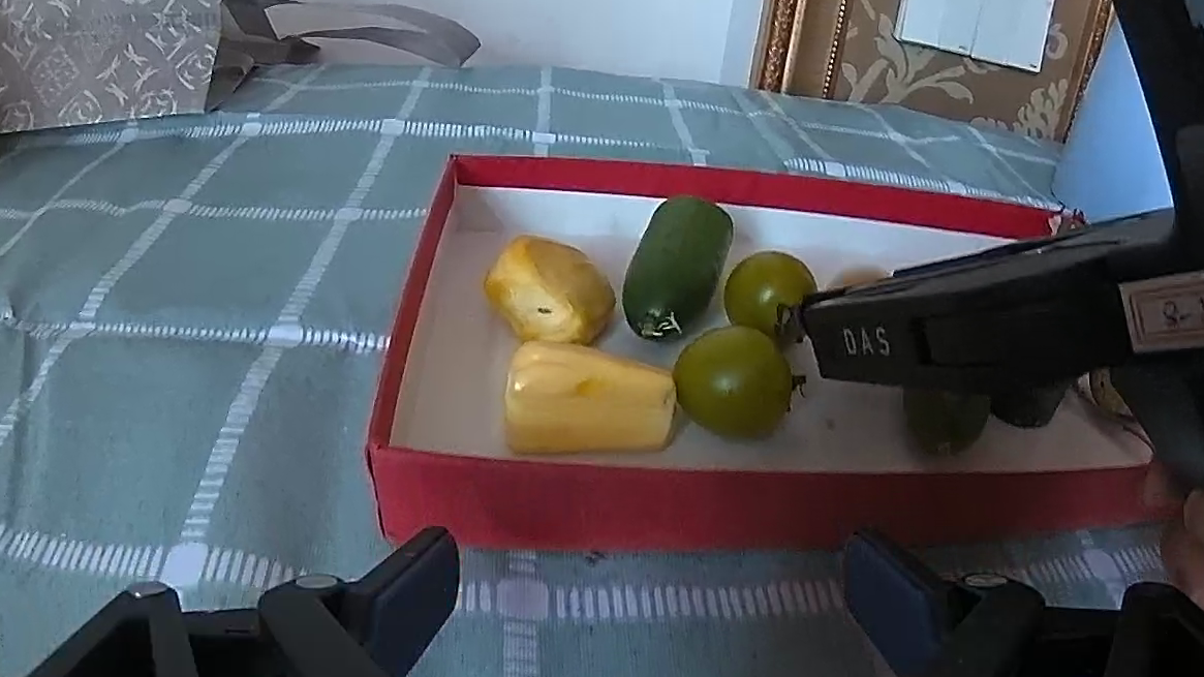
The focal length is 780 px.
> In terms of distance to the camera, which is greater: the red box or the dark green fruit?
The dark green fruit
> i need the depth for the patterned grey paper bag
35.9 centimeters
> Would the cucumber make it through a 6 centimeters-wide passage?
Yes
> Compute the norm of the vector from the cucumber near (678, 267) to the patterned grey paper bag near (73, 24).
43.1 centimeters
